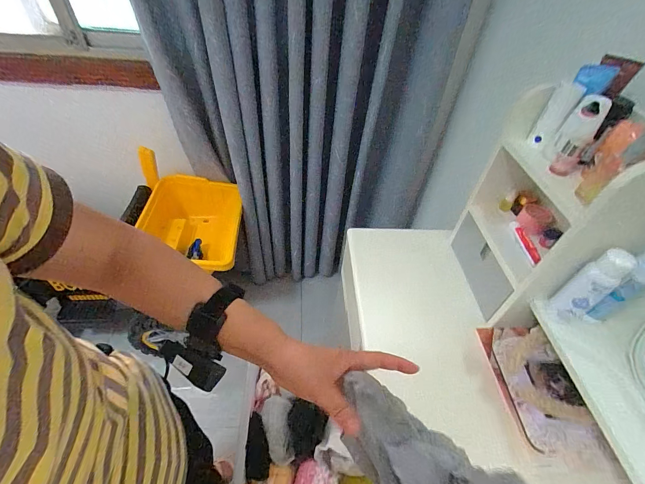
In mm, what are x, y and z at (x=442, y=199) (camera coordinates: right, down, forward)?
(509, -180, 1309)

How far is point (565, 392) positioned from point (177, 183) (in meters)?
1.231

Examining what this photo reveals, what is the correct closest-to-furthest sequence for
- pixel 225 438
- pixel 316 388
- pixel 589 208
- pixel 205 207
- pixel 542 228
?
pixel 316 388 → pixel 589 208 → pixel 542 228 → pixel 225 438 → pixel 205 207

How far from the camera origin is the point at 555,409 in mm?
460

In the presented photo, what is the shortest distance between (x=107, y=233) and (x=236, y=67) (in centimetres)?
72.1

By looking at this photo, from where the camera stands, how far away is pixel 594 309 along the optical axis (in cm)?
47.5

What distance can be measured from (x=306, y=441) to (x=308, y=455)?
20mm

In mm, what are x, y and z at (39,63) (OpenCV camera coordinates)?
(-838, -530, 914)

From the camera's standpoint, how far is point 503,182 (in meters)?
0.639

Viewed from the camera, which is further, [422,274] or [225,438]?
[225,438]

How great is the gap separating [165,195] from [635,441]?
4.414ft

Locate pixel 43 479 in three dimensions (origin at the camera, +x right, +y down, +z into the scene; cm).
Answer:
(-15.4, 13.1, 17.1)

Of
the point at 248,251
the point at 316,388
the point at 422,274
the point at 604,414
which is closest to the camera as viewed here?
the point at 316,388

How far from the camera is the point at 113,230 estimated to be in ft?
1.039

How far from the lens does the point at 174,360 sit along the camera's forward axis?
0.331 metres

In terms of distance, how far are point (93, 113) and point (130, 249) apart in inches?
37.20

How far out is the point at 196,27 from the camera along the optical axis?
0.794m

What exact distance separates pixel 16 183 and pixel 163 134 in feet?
3.110

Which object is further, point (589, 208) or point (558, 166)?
point (558, 166)

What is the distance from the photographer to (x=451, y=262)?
2.440 ft

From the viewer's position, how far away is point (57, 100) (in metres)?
0.948

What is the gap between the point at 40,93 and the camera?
0.934 metres

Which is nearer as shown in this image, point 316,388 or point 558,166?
point 316,388
